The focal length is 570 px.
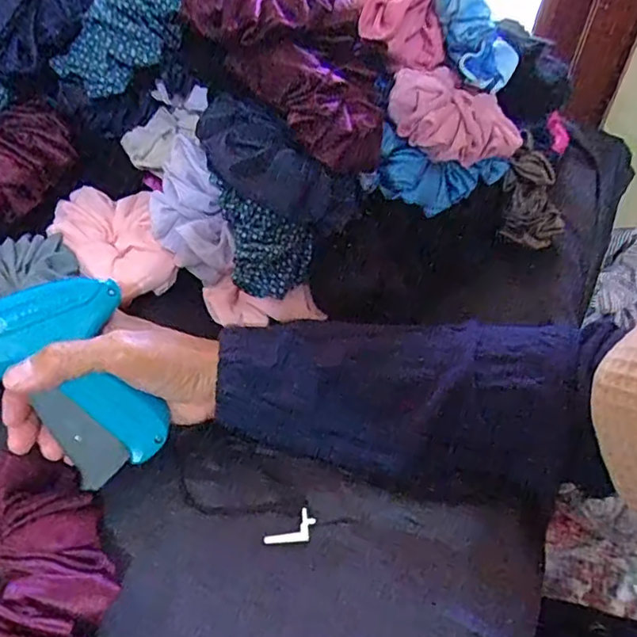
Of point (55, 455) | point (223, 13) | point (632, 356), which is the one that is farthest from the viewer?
point (223, 13)

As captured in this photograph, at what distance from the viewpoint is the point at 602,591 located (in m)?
0.759

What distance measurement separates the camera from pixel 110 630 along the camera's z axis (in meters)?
0.298

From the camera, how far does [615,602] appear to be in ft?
2.465

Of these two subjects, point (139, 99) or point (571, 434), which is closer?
point (571, 434)

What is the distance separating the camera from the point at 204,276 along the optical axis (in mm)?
421

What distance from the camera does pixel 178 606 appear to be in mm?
311

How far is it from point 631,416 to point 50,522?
1.014ft

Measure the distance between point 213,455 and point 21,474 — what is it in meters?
0.111

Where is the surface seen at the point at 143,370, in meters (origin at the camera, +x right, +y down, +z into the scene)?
(-0.099, 0.029, 0.321)

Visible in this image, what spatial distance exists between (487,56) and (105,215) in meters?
0.314

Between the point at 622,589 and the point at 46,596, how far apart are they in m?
0.746

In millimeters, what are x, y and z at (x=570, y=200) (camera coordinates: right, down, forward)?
(216, -101, 487)

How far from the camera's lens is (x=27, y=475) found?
0.331 m

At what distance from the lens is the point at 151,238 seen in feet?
1.474

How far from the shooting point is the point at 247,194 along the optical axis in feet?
1.284

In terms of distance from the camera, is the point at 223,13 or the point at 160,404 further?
the point at 223,13

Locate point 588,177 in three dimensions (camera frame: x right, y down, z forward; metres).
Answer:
(0.249, -0.130, 0.525)

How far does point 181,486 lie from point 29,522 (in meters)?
0.086

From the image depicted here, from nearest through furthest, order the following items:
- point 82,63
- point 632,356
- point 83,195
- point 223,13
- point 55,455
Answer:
point 632,356 → point 55,455 → point 223,13 → point 82,63 → point 83,195

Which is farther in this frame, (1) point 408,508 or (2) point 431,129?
(2) point 431,129

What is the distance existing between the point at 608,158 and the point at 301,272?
1.190 feet

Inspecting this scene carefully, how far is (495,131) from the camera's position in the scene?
0.398 m
